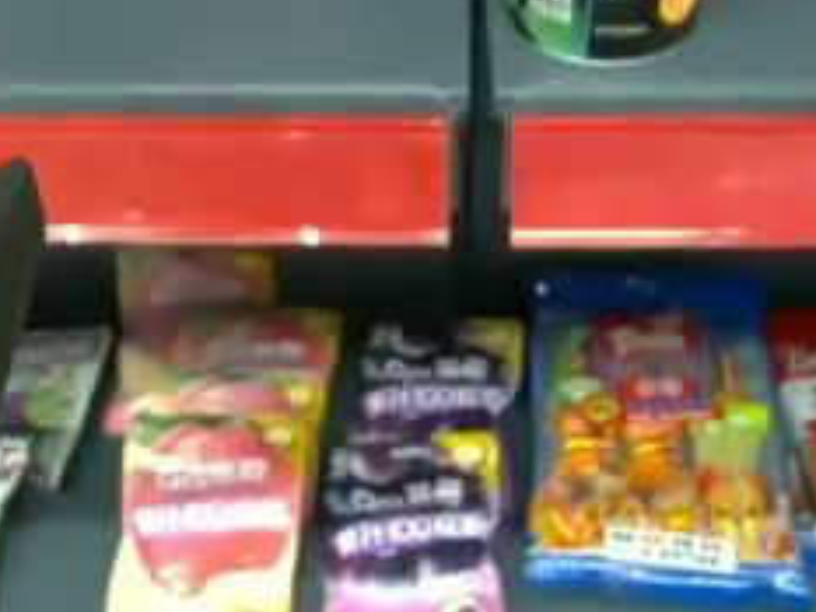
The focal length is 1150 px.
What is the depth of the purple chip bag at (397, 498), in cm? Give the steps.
Physical span ≈ 11.2 cm
Endpoints: (323, 496), (502, 503)
Span in pixels = √((502 - 323)² + (503 - 496)²) = 179 px
Distance from the camera = focal length · physical span / span in pixels = 1150 · 11.2 / 179 = 72.0 cm
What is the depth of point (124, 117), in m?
0.35
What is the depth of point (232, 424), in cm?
72.8
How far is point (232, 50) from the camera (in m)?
0.37
